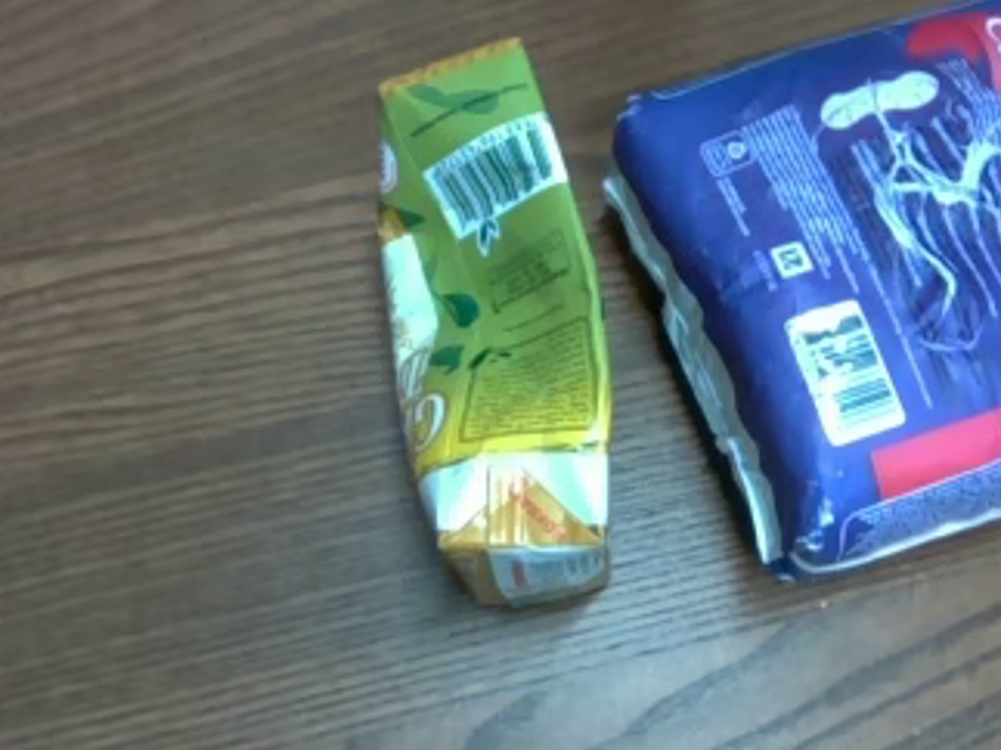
Question: If an opening were sized for the white barcode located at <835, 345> but the green packet located at <491, 277> needed to pass through, would it be too wide or too narrow?
Answer: Too narrow

Question: Which way would a fan aimed from the white barcode at the green packet located at <491, 277> push the air, left or right as seen by the camera?
Answer: Left

Question: If I drag the white barcode straight toward the green packet located at <491, 277>, which way does it move in the image, left or right?
Answer: Left

Question: If held right in front of the wrist camera, which would block more of the view, the white barcode or the green packet located at <491, 277>?
Answer: The green packet

